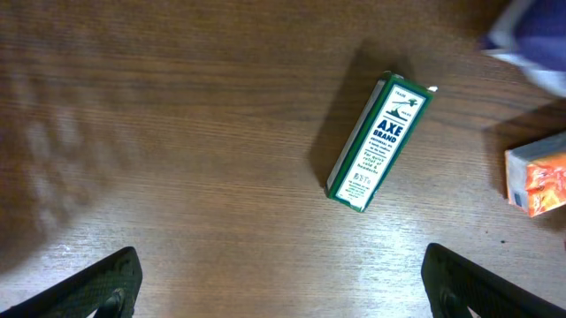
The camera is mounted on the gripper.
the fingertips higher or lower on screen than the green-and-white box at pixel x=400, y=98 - Lower.
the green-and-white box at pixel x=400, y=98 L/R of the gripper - Right.
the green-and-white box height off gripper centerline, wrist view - Up by 2.8 cm.
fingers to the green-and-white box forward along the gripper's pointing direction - 10.8 cm.
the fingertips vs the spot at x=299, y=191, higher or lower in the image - Lower.
